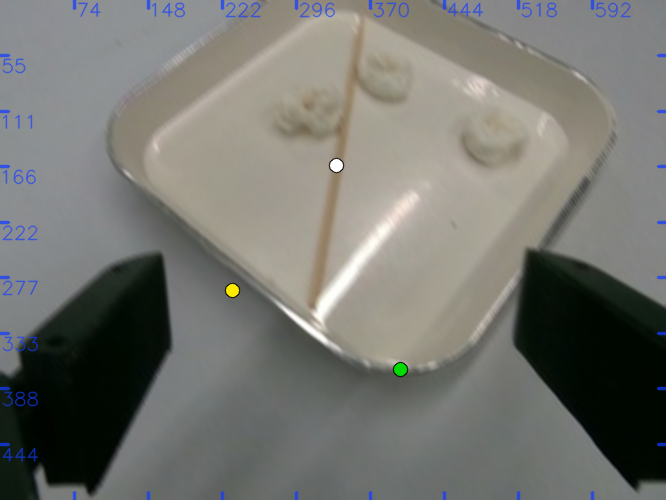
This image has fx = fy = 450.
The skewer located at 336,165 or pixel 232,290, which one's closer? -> Pixel 232,290, by the look of it.
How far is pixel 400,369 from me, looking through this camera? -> I'd say 127 mm.
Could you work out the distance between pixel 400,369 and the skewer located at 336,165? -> My estimate is 85 mm.
